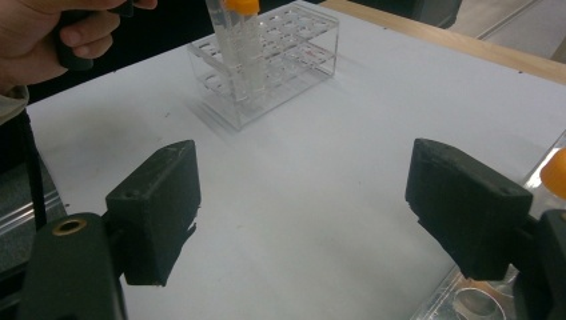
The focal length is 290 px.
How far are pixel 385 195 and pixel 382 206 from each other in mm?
12

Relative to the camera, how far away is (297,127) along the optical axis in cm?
31.6

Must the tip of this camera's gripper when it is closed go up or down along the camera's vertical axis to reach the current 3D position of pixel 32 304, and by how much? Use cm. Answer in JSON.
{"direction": "down", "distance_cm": 1.7}

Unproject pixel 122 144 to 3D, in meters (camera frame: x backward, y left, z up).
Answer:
(-0.313, 0.174, 0.016)

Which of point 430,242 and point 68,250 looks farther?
point 430,242

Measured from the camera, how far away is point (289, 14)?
357 mm

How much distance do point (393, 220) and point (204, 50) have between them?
24.5 centimetres

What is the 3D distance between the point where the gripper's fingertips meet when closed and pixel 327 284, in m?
0.125

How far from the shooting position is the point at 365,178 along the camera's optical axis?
0.871 ft

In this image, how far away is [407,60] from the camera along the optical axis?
39.9 centimetres

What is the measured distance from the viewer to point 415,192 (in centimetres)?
9.5

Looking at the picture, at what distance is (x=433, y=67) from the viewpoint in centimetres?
38.3

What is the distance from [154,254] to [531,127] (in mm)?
371

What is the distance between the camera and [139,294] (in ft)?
0.679

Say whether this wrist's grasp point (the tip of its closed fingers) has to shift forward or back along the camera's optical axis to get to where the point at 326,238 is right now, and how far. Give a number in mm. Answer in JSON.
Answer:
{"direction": "forward", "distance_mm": 116}

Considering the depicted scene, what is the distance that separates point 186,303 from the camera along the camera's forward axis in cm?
20.1

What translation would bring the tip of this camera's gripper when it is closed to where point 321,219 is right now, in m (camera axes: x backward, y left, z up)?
(-0.127, -0.023, -0.043)

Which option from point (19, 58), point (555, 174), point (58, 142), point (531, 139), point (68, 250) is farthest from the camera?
point (58, 142)

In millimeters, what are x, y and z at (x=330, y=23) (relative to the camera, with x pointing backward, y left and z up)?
(-329, -54, 155)

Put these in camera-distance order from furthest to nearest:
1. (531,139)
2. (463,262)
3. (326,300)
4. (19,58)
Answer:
(531,139) → (19,58) → (326,300) → (463,262)

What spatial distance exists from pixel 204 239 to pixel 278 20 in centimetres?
26.3

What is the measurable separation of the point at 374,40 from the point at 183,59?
0.290 metres

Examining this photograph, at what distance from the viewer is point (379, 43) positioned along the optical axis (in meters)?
0.437

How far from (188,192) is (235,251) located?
14.8 cm

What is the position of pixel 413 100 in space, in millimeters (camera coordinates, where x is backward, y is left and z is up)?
(-338, -153, 69)

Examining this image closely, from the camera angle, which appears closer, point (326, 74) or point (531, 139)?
point (531, 139)

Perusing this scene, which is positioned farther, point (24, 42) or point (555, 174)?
point (24, 42)
